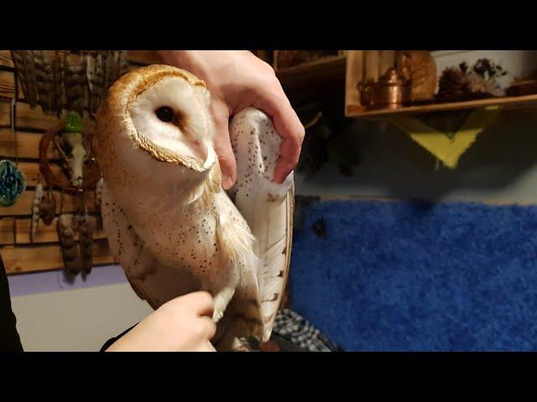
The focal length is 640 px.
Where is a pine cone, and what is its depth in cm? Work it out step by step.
Location: (452, 85)
Opposite edges: (445, 99), (459, 69)
Size in the image = √((459 - 445)² + (99 - 69)²) = 33 px
Real size ≈ 5.8 cm
Distance = focal length × real size / size in the image = 640 × 5.8 / 33 = 112.5 cm
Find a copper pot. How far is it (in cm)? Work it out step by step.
Location: (386, 91)
Opposite edges: (360, 95), (411, 87)
Size in the image = √((411 - 360)² + (95 - 87)²) = 52 px
Real size ≈ 10.1 cm
Distance = focal length × real size / size in the image = 640 × 10.1 / 52 = 124.3 cm
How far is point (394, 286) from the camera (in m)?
1.413
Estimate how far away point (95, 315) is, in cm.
133.3
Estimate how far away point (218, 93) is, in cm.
66.8
